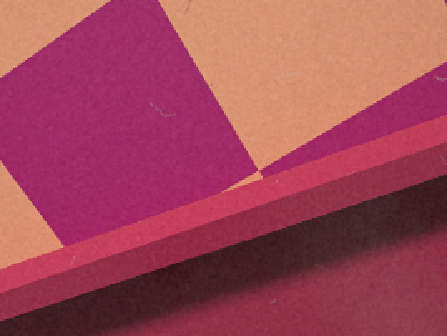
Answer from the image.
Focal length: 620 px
the surface at (134, 258) z-depth: 0.133 metres
range to the surface at (131, 50): 0.135 metres
spatial distance the surface at (77, 258) to the surface at (50, 110): 0.033 metres
